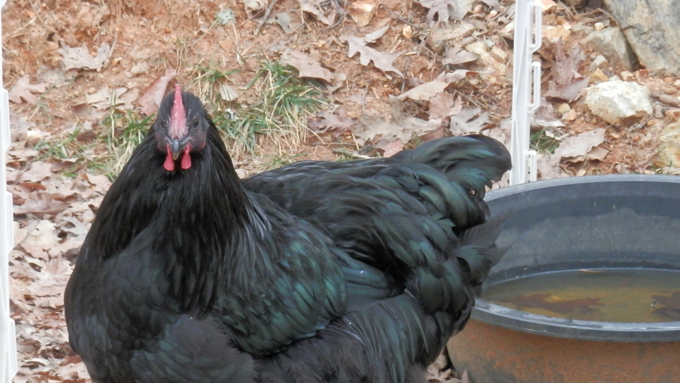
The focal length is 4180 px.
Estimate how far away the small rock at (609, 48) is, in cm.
538.0
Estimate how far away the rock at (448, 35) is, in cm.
539.4
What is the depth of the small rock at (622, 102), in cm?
518.9
